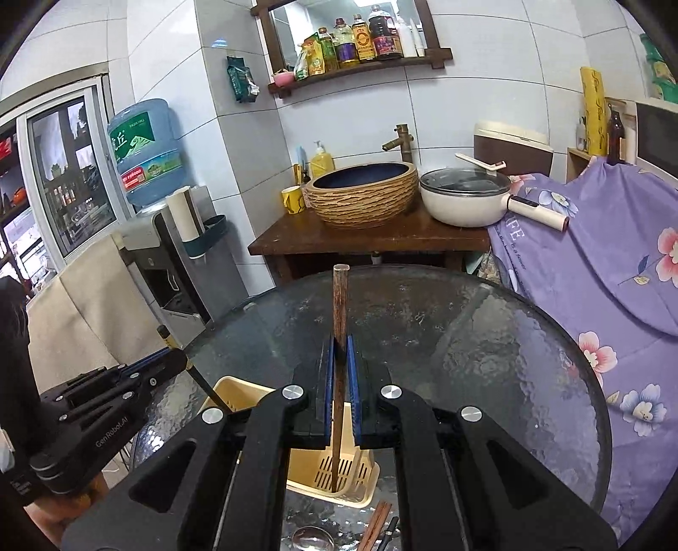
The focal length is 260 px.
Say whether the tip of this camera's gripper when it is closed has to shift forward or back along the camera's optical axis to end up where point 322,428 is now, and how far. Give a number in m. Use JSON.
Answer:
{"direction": "back", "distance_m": 0.062}

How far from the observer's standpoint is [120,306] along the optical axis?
0.806m

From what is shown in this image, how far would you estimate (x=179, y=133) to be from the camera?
2.542 feet

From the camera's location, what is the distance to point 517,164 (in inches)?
25.09

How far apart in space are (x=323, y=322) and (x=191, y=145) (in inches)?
33.15

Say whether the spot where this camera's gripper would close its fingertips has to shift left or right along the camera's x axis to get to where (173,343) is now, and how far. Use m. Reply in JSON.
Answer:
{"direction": "left", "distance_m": 0.124}

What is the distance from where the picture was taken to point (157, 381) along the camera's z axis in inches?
5.11

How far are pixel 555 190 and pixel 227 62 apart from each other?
47.17 inches

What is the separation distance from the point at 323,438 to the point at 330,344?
2.05 inches

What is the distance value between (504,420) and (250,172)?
1.026 meters

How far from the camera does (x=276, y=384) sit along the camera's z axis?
38.5 centimetres

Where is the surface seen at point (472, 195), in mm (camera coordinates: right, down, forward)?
(341, -198, 582)

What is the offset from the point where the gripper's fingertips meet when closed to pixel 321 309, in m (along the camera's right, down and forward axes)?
(-0.034, 0.036, 0.395)

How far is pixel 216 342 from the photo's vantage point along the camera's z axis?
19.51 inches

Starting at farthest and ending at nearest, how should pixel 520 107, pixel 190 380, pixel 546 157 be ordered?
1. pixel 520 107
2. pixel 546 157
3. pixel 190 380

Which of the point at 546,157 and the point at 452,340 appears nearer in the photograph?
the point at 452,340

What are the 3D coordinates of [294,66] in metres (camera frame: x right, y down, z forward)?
(-0.192, -0.913, 0.876)

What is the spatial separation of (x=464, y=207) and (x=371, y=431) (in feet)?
2.175

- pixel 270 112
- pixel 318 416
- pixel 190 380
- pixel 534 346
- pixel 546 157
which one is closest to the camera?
pixel 318 416

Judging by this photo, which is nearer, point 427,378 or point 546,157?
point 427,378

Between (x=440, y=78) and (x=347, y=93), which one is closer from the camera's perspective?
(x=440, y=78)

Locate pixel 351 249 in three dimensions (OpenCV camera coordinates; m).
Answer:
(0.038, -0.072, 0.768)

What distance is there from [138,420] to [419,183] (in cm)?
86.5

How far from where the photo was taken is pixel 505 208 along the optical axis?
0.579 metres

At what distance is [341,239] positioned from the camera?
2.563 feet

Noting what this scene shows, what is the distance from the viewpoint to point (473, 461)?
4.7 cm

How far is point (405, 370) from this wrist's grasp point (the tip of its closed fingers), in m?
0.272
